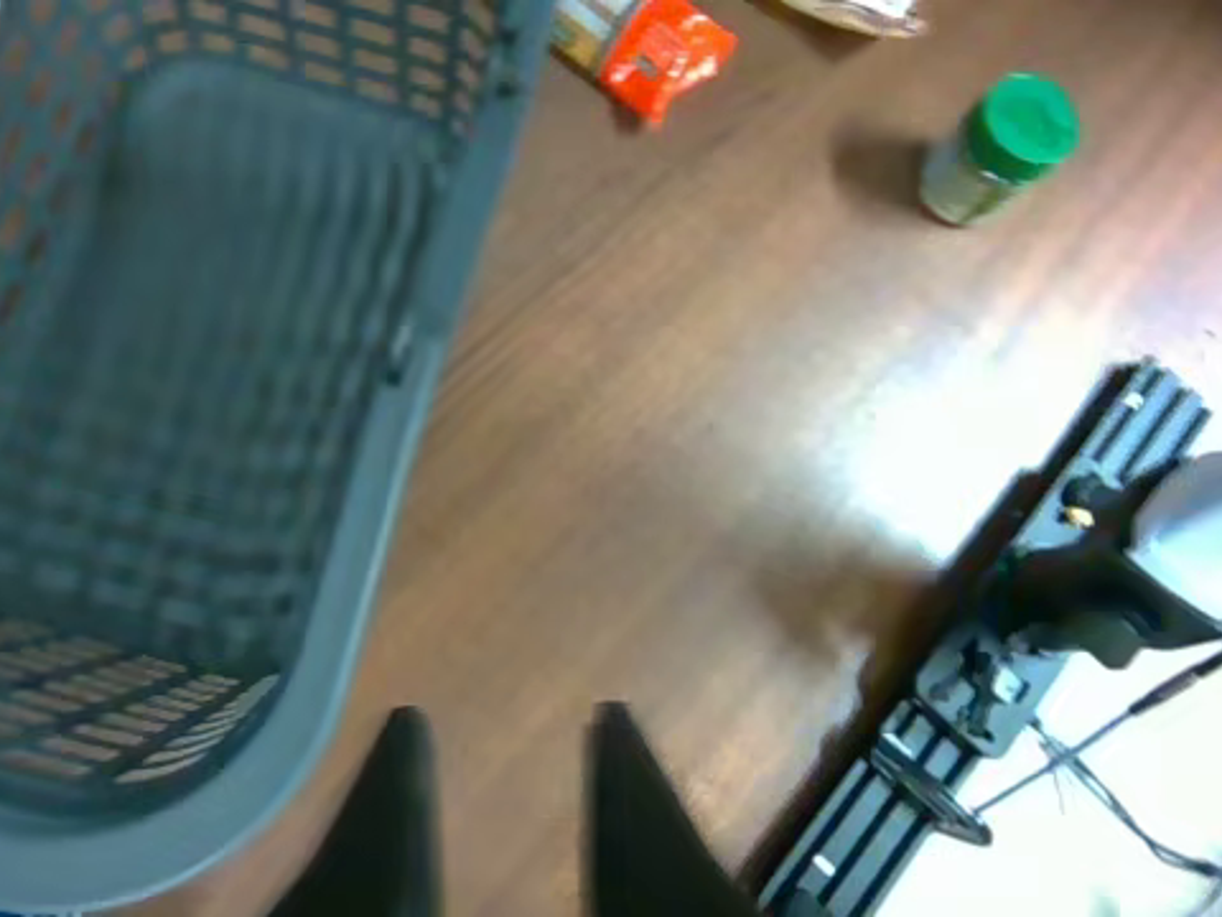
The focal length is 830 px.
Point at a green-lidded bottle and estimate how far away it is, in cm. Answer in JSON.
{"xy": [1017, 138], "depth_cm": 50.7}
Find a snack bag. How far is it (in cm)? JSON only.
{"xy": [647, 47], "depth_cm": 56.0}
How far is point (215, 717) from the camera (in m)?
0.34
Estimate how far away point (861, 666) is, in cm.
51.8
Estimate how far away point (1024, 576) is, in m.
0.48
